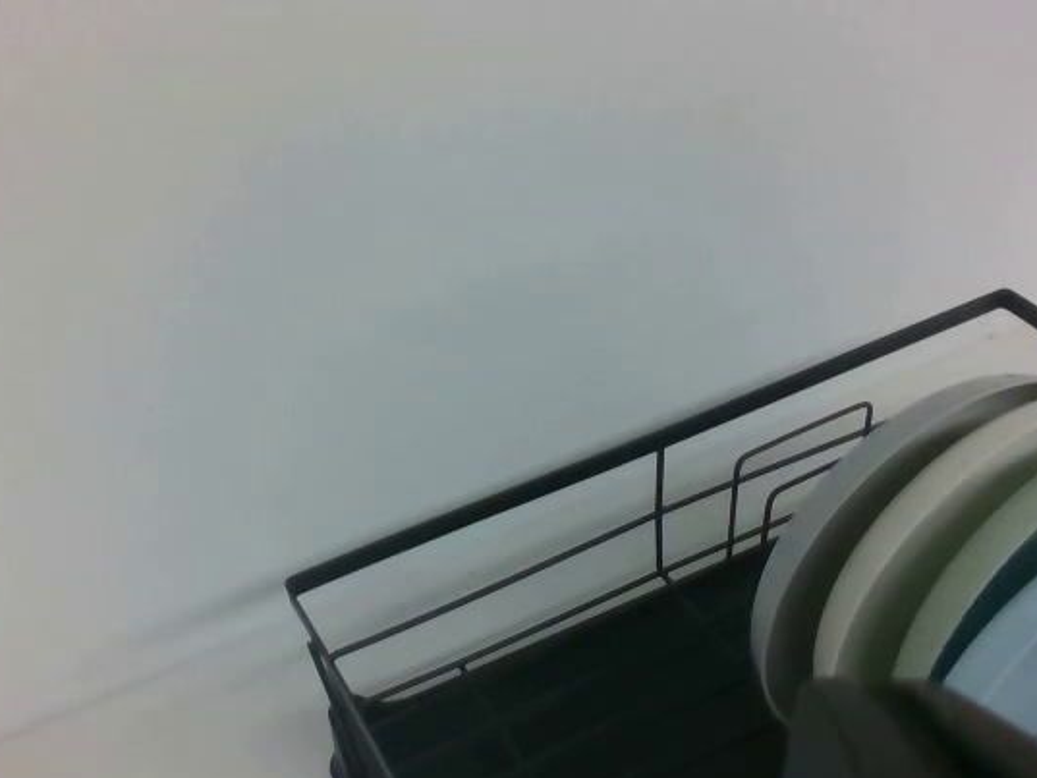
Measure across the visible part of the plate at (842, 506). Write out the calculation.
Real span: about 14.2 cm
Opposite edges: (754, 657), (985, 377)
Span in the image = sqrt((985 - 754)^2 + (657 - 377)^2) = 363 px
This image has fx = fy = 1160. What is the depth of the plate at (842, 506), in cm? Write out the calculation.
Depth = focal length * real span / span in the image = 1160 * 14.2 / 363 = 45.4 cm
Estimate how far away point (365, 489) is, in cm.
62.3
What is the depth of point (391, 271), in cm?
54.1
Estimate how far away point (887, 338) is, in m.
0.629
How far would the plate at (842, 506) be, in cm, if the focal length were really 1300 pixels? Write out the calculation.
Depth = focal length * real span / span in the image = 1300 * 14.2 / 363 = 50.9 cm
